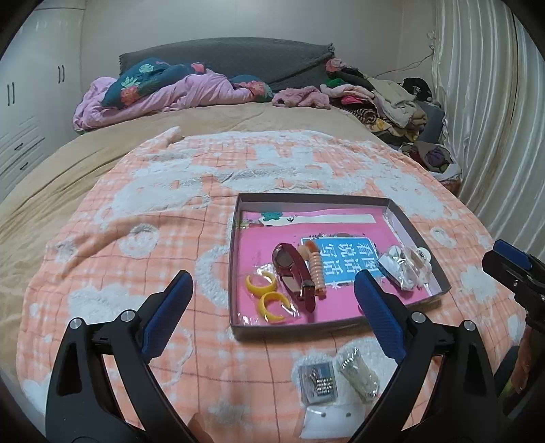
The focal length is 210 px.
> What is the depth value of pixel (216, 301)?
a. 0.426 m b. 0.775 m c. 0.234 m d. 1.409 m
c
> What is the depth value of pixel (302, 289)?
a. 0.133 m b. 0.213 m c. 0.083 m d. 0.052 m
b
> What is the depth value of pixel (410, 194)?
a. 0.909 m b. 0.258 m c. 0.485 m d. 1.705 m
c
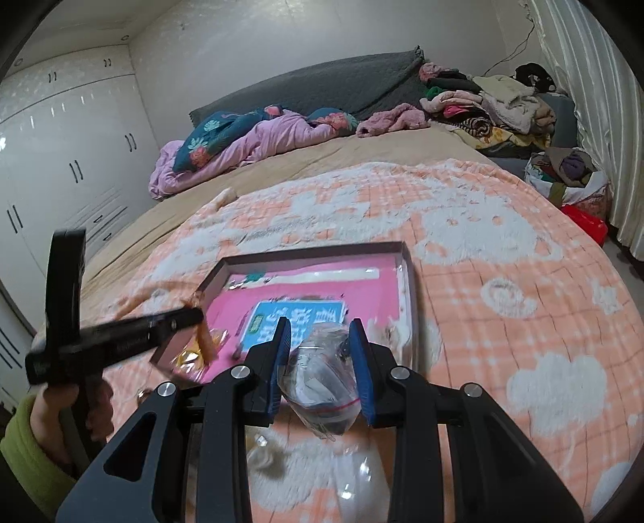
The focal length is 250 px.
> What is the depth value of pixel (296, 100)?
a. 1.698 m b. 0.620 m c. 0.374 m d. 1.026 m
a
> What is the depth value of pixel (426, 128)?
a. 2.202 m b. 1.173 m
b
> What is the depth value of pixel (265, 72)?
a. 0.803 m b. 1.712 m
b
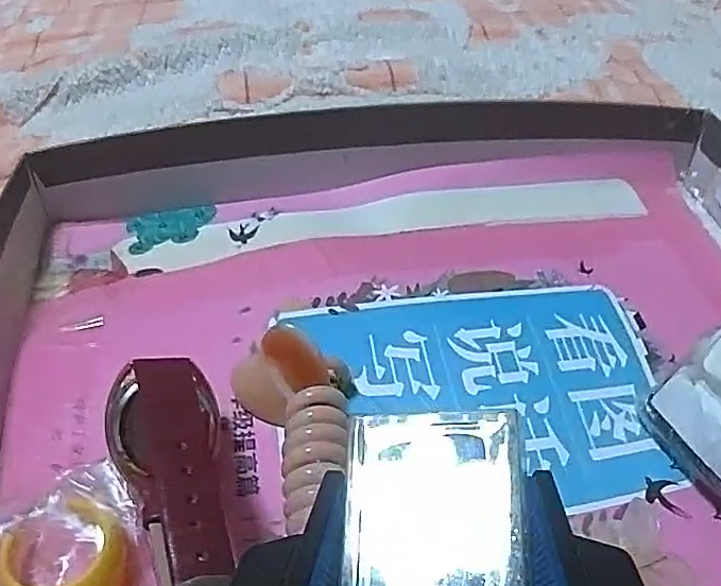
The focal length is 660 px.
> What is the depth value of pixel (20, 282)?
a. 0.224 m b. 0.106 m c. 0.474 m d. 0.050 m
a
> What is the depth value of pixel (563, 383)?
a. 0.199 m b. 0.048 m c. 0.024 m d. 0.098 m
a
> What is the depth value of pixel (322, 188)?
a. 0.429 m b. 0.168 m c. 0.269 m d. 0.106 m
c
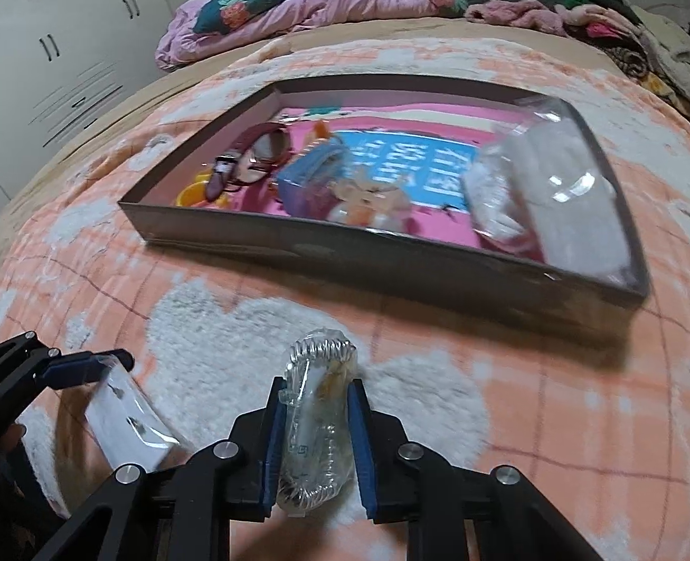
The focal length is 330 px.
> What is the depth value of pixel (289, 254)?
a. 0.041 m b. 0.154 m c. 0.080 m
b
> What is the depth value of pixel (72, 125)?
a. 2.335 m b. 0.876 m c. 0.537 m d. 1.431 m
d
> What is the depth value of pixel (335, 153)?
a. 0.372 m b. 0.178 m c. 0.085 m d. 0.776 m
b
